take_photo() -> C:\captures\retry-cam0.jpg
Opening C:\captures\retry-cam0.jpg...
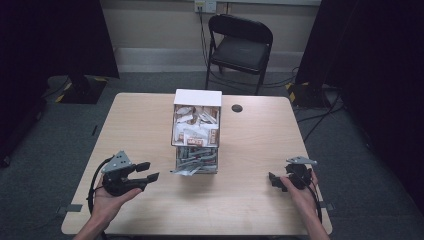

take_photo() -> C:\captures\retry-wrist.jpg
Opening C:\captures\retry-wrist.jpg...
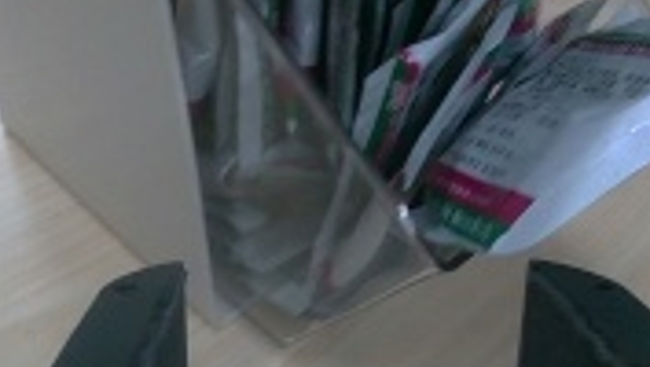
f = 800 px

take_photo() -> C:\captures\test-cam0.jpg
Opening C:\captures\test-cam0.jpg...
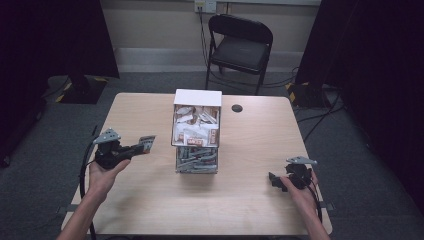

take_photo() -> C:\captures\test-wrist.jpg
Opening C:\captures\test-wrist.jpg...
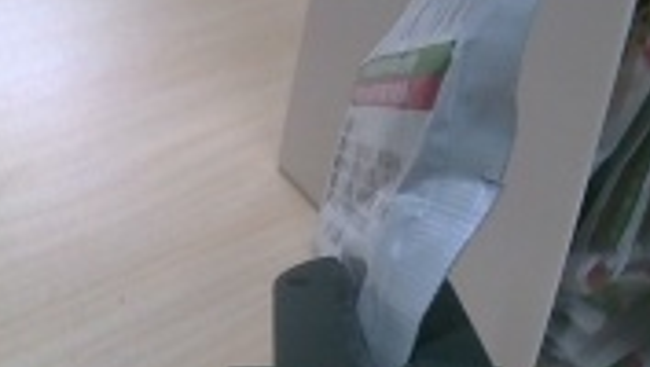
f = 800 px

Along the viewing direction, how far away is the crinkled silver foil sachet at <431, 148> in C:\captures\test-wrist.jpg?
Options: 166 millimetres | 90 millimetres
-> 90 millimetres
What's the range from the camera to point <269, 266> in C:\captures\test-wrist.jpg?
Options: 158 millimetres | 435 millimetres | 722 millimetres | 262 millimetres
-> 262 millimetres
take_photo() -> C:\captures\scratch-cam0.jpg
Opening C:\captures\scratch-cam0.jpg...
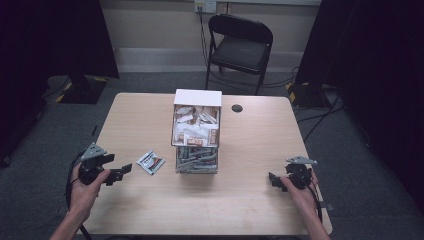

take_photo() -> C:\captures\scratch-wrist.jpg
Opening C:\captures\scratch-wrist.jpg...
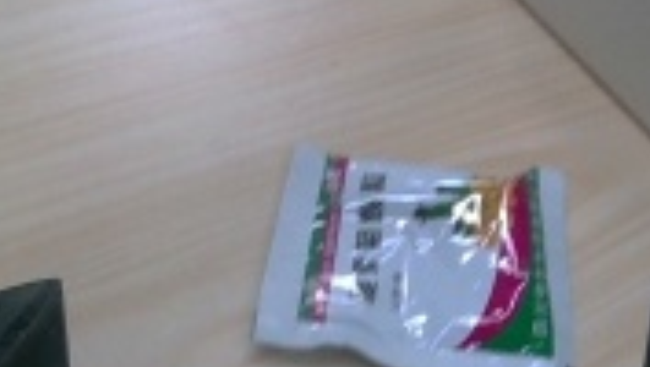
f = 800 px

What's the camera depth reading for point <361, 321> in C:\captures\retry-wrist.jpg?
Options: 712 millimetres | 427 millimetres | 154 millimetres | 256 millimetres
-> 256 millimetres
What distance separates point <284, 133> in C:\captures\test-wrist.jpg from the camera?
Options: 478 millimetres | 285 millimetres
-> 285 millimetres
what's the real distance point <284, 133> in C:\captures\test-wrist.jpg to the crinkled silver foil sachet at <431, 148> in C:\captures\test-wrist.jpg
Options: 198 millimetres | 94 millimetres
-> 198 millimetres
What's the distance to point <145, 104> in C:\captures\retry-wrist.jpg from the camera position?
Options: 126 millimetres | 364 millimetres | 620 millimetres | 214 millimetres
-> 214 millimetres
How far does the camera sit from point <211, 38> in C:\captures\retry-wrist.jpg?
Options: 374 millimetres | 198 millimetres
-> 198 millimetres
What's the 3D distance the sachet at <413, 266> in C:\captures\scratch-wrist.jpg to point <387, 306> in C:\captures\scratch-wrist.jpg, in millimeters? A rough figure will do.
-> 14 millimetres.
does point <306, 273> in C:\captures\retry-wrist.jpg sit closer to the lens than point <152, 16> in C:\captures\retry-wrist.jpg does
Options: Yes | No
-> No
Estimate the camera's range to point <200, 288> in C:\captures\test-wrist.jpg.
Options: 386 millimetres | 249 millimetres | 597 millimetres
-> 249 millimetres
